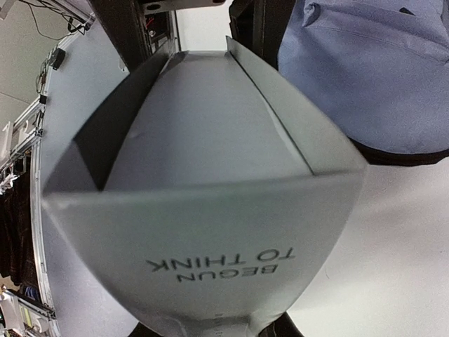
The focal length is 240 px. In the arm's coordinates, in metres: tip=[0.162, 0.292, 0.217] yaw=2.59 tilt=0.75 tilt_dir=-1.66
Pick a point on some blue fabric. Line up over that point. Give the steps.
Blue fabric: pixel (370, 62)
Spot straight below the gripper: (286, 239)
Gap right in the picture: about 0.134 m
Gap up in the picture: about 0.215 m
Picture right, in the arm's axes = (cos(yaw), sin(yaw)) = (cos(2.59), sin(2.59)) = (-0.852, 0.524)
Picture up, in the arm's axes = (-sin(yaw), cos(yaw)) = (-0.524, -0.852)
Move = gap right * picture right + gap up * picture up = 0.134 * (-0.852, 0.524) + 0.215 * (-0.524, -0.852) = (-0.227, -0.113) m
New position = tip + move = (0.162, 0.292) + (-0.227, -0.113) = (-0.065, 0.179) m
Length of the move = sqrt((-0.227)^2 + (-0.113)^2) = 0.254 m
Lined up before moving (within 0.02 m)? 0.254 >= 0.02, so no
